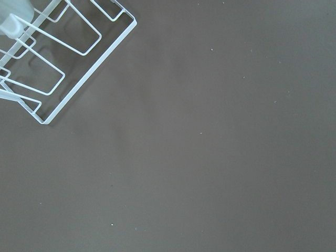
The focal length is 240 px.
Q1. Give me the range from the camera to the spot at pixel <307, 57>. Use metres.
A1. 0.371 m.

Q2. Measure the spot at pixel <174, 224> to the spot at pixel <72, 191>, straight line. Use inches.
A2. Approximately 6.8 in.

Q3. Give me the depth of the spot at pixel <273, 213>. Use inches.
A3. Somewhere near 14.4 in.

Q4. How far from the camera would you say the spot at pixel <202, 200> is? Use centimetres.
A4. Roughly 37.8 cm from the viewpoint.

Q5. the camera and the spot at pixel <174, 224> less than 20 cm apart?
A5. No

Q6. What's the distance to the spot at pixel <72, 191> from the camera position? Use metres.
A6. I'd estimate 0.399 m.

